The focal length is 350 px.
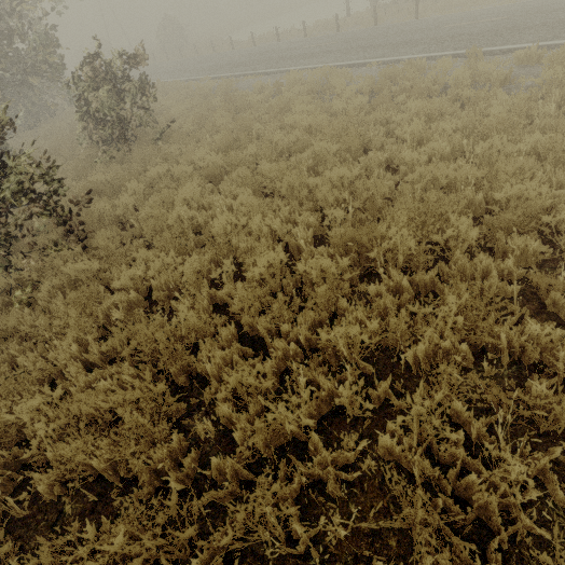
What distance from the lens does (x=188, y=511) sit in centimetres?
314

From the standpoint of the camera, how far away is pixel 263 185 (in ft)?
22.5

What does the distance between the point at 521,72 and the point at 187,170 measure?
28.7 feet

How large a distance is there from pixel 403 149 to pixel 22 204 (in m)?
7.28

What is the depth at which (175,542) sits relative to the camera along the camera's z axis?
9.18ft

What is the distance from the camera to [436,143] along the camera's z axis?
619cm

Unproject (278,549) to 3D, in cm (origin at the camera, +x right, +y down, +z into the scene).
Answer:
(-4, 206, 282)

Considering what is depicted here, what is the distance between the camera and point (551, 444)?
9.63 ft

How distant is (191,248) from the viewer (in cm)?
569

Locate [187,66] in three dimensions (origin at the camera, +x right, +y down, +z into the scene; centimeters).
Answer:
(-695, -1573, 2387)

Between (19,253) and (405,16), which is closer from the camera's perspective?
(19,253)

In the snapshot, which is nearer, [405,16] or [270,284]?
[270,284]

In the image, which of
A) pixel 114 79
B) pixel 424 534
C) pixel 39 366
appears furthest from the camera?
pixel 114 79

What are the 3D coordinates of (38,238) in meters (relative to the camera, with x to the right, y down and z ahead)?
(-4.97, -0.90, 6.80)

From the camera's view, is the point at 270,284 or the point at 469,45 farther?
the point at 469,45

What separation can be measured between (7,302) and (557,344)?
792cm

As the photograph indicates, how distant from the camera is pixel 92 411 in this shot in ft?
11.4

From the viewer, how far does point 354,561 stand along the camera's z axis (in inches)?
105

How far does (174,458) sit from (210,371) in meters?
0.87

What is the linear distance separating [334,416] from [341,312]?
1208mm

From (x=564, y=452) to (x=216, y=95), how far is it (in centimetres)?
1522

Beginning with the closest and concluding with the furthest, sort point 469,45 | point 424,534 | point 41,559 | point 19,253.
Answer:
point 424,534, point 41,559, point 19,253, point 469,45

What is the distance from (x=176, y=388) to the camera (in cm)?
412
